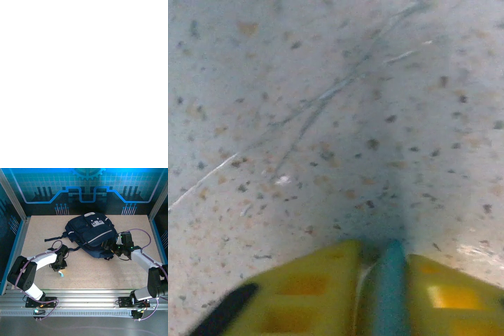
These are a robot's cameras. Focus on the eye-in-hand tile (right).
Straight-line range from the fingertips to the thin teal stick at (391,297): 2.0 centimetres.
